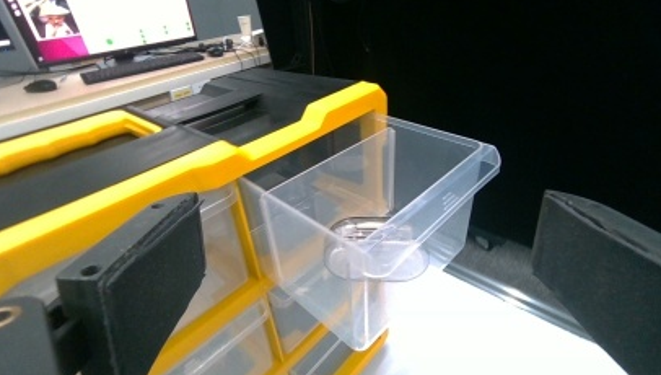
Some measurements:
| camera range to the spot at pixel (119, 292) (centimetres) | 6.1 |
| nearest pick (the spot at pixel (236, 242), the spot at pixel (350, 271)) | spot at pixel (350, 271) |
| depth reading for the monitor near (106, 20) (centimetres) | 132.8 |
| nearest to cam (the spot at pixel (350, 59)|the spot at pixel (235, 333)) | spot at pixel (235, 333) |
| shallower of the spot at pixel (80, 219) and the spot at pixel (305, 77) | spot at pixel (80, 219) |
